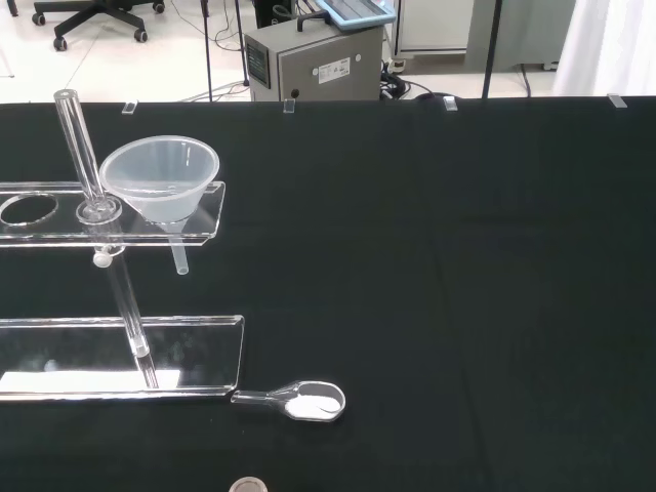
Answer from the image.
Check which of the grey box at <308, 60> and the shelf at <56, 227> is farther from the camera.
the grey box

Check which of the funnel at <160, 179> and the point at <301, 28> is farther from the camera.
the point at <301, 28>

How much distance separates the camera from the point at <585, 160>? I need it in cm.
92.5cm

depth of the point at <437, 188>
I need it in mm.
868mm

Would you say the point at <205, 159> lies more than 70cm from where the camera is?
no

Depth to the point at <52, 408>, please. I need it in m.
0.587m

